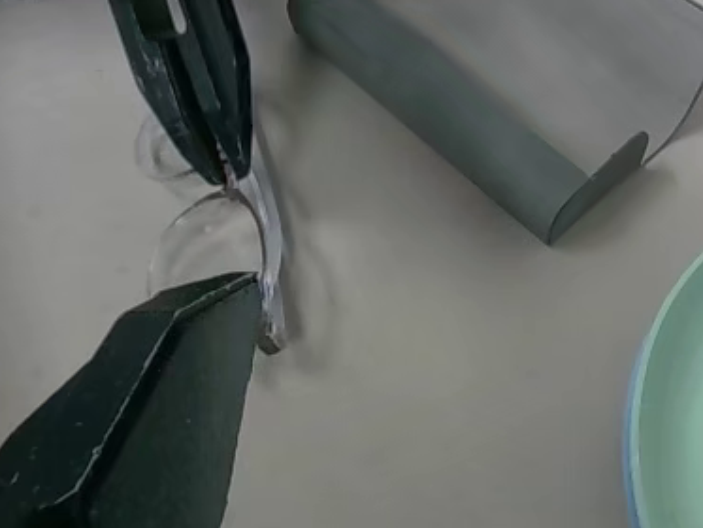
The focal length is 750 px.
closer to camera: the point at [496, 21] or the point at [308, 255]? the point at [308, 255]
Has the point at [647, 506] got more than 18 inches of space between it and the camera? no
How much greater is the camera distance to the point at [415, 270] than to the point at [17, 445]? about 7 inches
